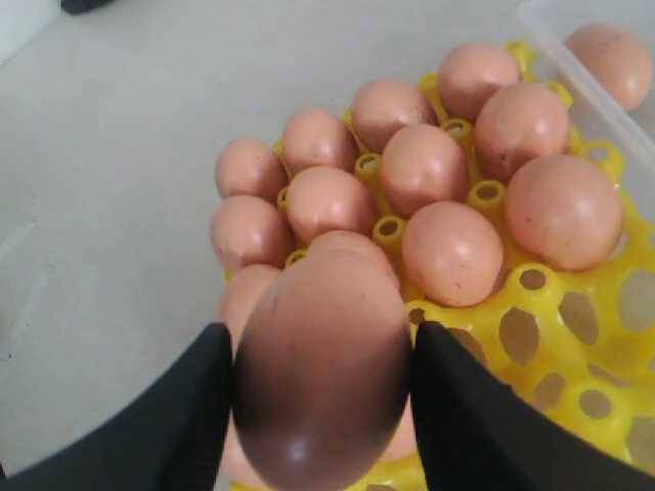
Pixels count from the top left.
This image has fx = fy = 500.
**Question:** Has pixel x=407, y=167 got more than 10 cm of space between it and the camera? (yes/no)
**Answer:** Yes.

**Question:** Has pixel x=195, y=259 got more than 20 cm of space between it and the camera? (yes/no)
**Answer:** Yes.

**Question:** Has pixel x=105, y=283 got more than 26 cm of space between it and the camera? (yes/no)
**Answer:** Yes.

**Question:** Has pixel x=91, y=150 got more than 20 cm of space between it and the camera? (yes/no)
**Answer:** Yes.

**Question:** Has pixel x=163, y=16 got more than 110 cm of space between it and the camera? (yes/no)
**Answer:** No.

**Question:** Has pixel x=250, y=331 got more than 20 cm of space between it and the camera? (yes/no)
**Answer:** No.

